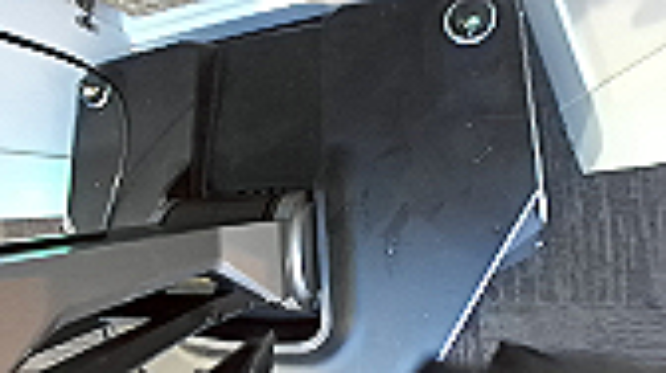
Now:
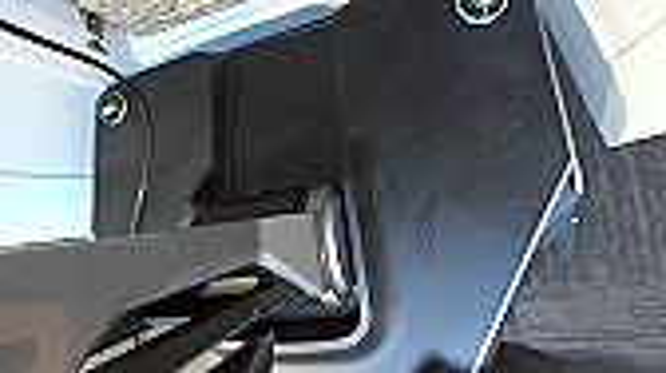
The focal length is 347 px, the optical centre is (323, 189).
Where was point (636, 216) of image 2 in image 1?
[604, 241]
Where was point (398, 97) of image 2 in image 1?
[379, 109]
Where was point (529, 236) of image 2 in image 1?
[489, 260]
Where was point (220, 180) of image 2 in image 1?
[197, 175]
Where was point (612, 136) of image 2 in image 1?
[588, 162]
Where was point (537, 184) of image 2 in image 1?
[503, 209]
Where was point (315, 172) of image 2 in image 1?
[292, 175]
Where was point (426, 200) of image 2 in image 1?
[395, 214]
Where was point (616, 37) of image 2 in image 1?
[598, 68]
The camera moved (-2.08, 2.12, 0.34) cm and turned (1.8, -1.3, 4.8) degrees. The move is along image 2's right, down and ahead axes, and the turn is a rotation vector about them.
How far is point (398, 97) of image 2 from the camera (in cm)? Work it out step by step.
Match in image 1: (379, 109)
Lens distortion: small
With the camera's turn undone = (379, 109) rotated by (-1.8, 1.3, -4.8) degrees = (380, 115)
Parallax in x = 380 − 398 = -18 px
Pixels from centre = 380 − 323 = 57 px
Depth = (focal length × move right − pixels from centre × move ahead) ÷ parallax = (347 × (-2.08) − 57 × 0.34) ÷ (-18) = (-721.76 − 19.38) ÷ (-18) = -741.14 ÷ (-18) = 41.2 cm
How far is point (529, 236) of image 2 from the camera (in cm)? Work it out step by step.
Match in image 1: (489, 260)
Lens distortion: small
With the camera's turn undone = (489, 260) rotated by (-1.8, 1.3, -4.8) degrees = (506, 258)
Parallax in x = 506 − 529 = -23 px
Pixels from centre = 506 − 323 = 183 px
Depth = (focal length × move right − pixels from centre × move ahead) ÷ parallax = (347 × (-2.08) − 183 × 0.34) ÷ (-23) = (-721.76 − 62.22) ÷ (-23) = -783.98 ÷ (-23) = 34.1 cm
